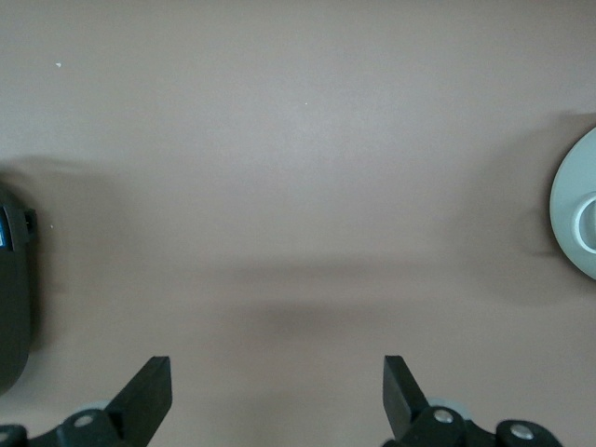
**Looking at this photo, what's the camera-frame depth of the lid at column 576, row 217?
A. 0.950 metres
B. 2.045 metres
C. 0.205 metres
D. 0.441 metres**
D.

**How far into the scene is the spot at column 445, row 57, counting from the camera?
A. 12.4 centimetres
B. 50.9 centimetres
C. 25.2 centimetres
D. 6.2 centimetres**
B.

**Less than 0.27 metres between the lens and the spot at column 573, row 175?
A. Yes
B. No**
B.

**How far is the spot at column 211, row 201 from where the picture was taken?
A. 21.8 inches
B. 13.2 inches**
A.

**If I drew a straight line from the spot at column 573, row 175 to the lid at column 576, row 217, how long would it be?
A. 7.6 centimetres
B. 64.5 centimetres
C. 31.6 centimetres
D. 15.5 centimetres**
A.

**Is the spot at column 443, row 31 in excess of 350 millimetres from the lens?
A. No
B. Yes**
B.

